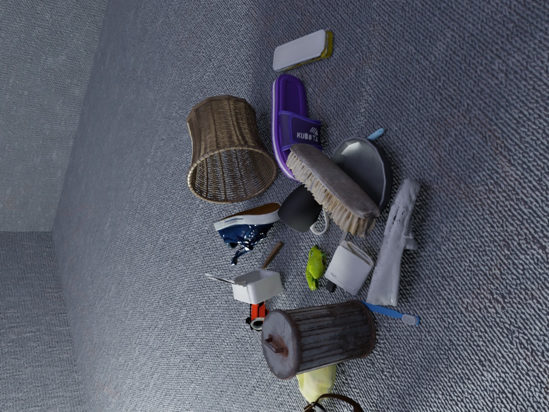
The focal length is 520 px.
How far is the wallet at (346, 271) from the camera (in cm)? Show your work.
Edge pixels: (361, 249), (338, 286)
Physical size parallel to the image plane ≈ 9.0 cm
Size in pixels = √((361 − 338)² + (286 − 249)²) = 44 px
Depth = focal length × physical size / size in pixels = 520 × 9.0 / 44 = 106.4 cm
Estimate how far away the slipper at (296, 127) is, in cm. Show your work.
Edge pixels: (291, 75), (294, 180)
Physical size parallel to the image plane ≈ 24.1 cm
Size in pixels = √((294 − 291)² + (180 − 75)²) = 105 px
Depth = focal length × physical size / size in pixels = 520 × 24.1 / 105 = 119.4 cm
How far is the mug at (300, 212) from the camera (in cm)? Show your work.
Edge pixels: (287, 196), (322, 234)
Physical size parallel to the image plane ≈ 11.7 cm
Size in pixels = √((322 − 287)² + (234 − 196)²) = 52 px
Depth = focal length × physical size / size in pixels = 520 × 11.7 / 52 = 117.0 cm
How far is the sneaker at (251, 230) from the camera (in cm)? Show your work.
Edge pixels: (218, 233), (280, 205)
Physical size parallel to the image plane ≈ 17.7 cm
Size in pixels = √((280 − 218)² + (233 − 205)²) = 68 px
Depth = focal length × physical size / size in pixels = 520 × 17.7 / 68 = 135.4 cm
